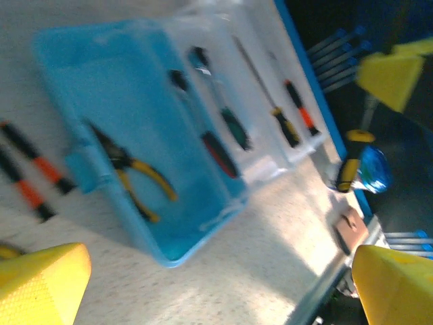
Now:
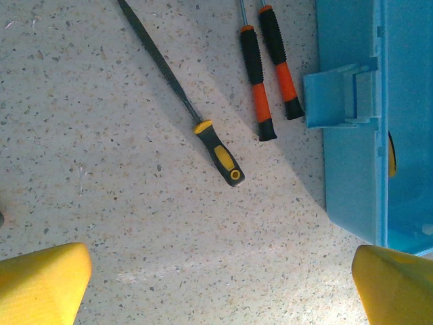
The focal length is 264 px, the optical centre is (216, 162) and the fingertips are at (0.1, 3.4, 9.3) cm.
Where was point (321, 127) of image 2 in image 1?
[92, 191]
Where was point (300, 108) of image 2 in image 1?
[68, 184]
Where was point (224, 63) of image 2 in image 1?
out of view
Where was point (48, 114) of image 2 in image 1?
out of view
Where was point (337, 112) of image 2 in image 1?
[92, 177]
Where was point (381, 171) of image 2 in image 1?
[128, 208]
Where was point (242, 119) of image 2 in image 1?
[19, 212]
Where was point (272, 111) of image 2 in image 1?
[48, 194]
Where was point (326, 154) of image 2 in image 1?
[113, 206]
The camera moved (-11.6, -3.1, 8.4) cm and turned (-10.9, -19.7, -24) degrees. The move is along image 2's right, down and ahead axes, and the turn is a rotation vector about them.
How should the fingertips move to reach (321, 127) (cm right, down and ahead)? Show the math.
Match in image 1: (92, 191)
Lens distortion: small
Without the rotation = (92, 191) rotated by (10.9, 19.7, 24) degrees = (197, 110)
Parallax in x = 197 - 321 = -124 px
Pixels from centre = 197 - 216 = -19 px
Depth = (focal length · move right - pixels from centre · move ahead) / parallax = (264 · (-11.6) - (-19) · 8.4) / (-124) = (-3062.4 - (-159.6)) / (-124) = -2902.8 / (-124) = 23.4 cm
Right of the camera = (x - centre x) · depth / focal length = (321 - 216) · 23.4 / 264 = 9.3 cm
Down from the camera = (y - centre y) · depth / focal length = (127 - 162) · 23.4 / 264 = -3.1 cm
From the fingertips = (right, down, depth) - fingertips = (9.3, -3.1, 23.4) - (0.1, 3.4, 9.3) = (9.2, -6.5, 14.1) cm
Would closing now pinch that exact spot? no
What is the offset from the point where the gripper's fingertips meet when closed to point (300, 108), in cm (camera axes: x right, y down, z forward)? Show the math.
Match in image 1: (68, 184)
Lens distortion: small
Without the rotation = (68, 184) rotated by (10.9, 19.7, 24) degrees = (181, 96)
Parallax in x = 181 - 300 = -119 px
Pixels from centre = 181 - 216 = -35 px
Depth = (focal length · move right - pixels from centre · move ahead) / parallax = (264 · (-11.6) - (-35) · 8.4) / (-119) = (-3062.4 - (-294)) / (-119) = -2768.4 / (-119) = 23.3 cm
Right of the camera = (x - centre x) · depth / focal length = (300 - 216) · 23.3 / 264 = 7.4 cm
Down from the camera = (y - centre y) · depth / focal length = (108 - 162) · 23.3 / 264 = -4.8 cm
From the fingertips = (right, down, depth) - fingertips = (7.4, -4.8, 23.3) - (0.1, 3.4, 9.3) = (7.3, -8.2, 14.0) cm
Would closing now pinch that exact spot? no
